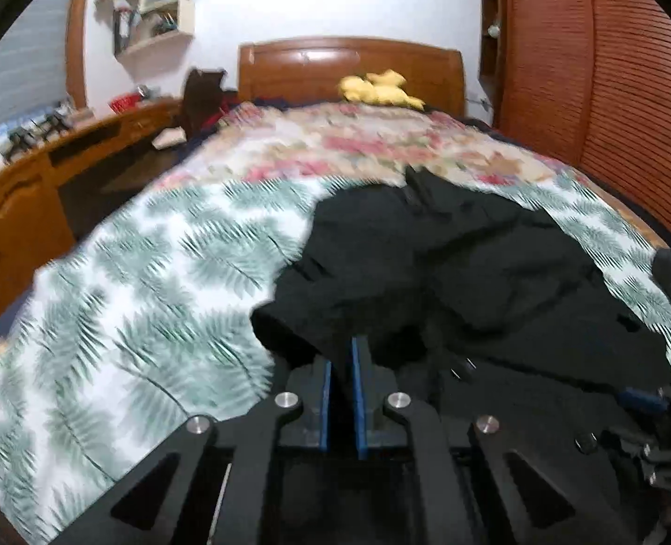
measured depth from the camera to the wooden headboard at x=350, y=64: 1445mm.
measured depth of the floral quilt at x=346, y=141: 938mm.
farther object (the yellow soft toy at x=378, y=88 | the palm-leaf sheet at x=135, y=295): The yellow soft toy.
